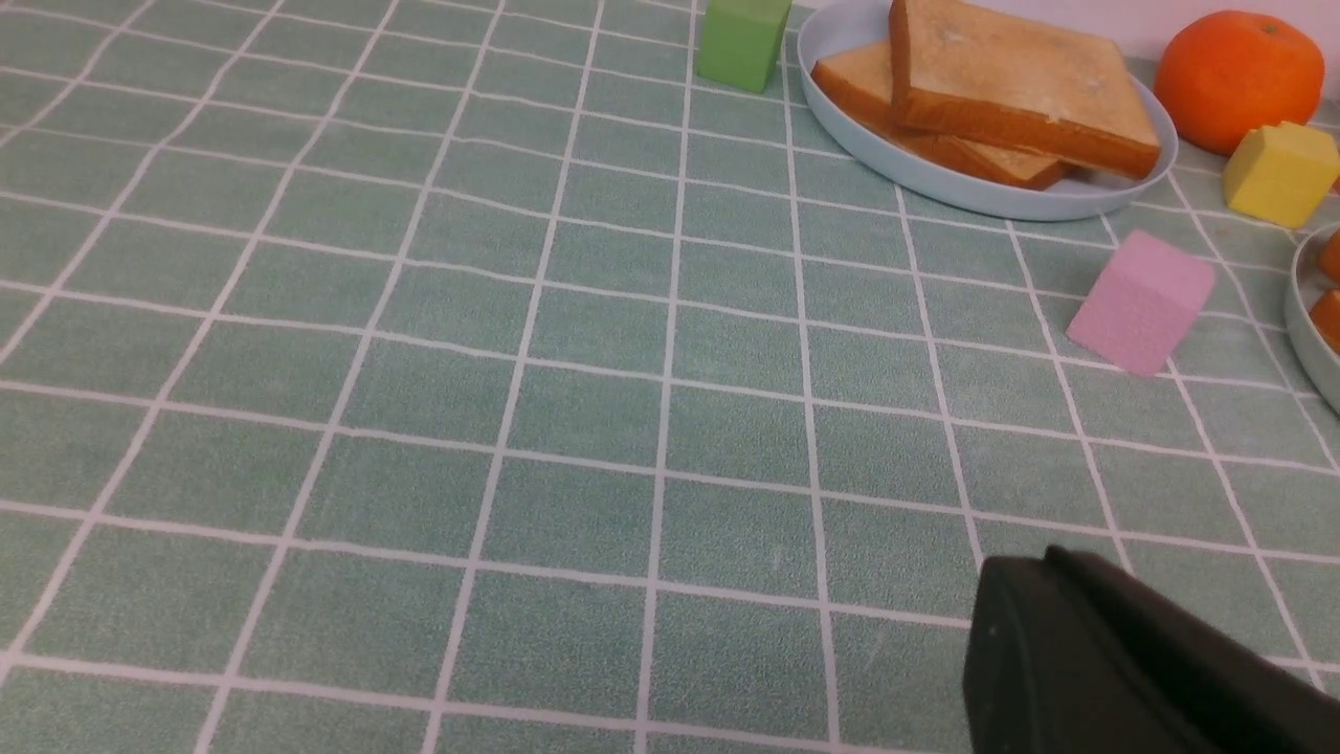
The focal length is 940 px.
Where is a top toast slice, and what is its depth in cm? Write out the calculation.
Position in the image: (1011, 82)
Opposite edges: (893, 54), (1146, 112)
Span in pixels = √((1146 - 893)² + (112 - 54)²) = 260 px
Physical span ≈ 11.3 cm
Depth = focal length × physical span / span in pixels = 940 × 11.3 / 260 = 40.9 cm
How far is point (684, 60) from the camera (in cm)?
45.4
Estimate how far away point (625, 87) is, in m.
0.427
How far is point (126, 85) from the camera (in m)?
0.364
